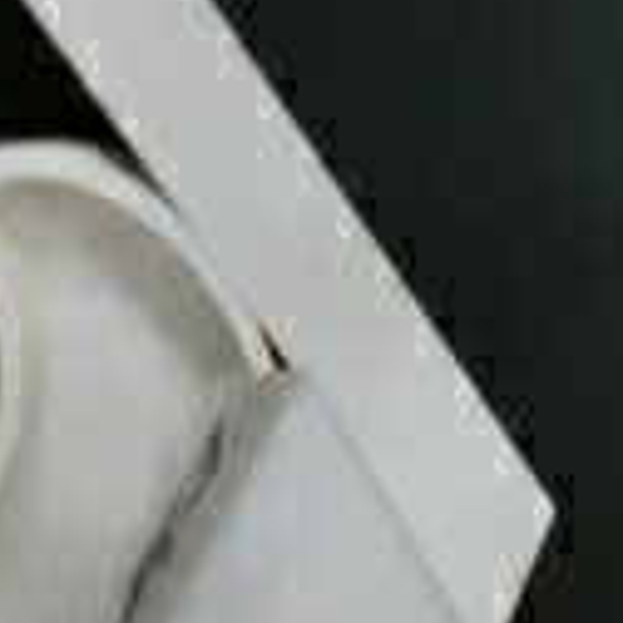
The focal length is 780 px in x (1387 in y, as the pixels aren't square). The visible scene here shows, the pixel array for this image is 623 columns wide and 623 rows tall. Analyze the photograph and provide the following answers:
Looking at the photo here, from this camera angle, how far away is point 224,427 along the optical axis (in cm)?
11.7

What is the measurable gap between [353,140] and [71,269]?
0.199 feet

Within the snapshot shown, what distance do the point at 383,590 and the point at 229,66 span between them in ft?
0.23

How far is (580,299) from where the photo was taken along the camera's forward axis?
178mm

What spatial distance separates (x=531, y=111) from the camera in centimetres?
17.4

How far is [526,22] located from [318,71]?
4.7 centimetres

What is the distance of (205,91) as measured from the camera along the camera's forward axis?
0.454 ft

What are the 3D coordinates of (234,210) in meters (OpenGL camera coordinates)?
(-0.014, 0.010, -0.141)

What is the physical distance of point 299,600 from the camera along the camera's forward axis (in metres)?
0.09

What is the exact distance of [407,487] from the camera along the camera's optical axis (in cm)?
14.8

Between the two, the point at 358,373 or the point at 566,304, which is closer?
the point at 358,373

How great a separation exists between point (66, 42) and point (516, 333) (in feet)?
0.34

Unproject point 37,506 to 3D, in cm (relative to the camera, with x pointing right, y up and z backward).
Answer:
(-5.6, -2.3, -16.4)

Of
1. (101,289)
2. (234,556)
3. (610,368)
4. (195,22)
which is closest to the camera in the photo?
(234,556)

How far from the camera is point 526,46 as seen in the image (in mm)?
173

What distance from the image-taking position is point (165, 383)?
16.3cm

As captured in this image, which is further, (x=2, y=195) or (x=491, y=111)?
(x=491, y=111)

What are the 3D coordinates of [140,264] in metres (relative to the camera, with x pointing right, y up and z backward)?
(-0.034, 0.005, -0.159)

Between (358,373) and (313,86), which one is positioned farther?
(313,86)

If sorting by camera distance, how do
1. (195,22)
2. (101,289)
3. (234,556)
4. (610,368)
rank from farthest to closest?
(610,368), (101,289), (195,22), (234,556)

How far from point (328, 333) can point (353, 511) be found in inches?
2.35

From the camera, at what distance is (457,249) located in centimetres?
17.5
